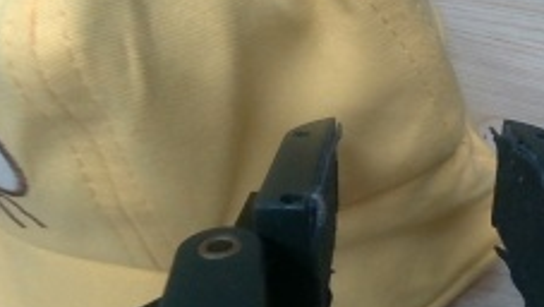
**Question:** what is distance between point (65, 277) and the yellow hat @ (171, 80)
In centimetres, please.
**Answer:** 8.4 centimetres.

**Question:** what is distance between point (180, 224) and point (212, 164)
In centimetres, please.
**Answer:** 1.6 centimetres.

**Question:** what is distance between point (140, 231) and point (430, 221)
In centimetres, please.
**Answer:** 7.3 centimetres.

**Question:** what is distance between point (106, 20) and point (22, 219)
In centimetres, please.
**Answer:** 6.3 centimetres.

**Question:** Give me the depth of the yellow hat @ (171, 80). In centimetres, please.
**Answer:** 10.1 centimetres.

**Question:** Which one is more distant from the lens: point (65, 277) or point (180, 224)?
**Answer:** Point (65, 277).

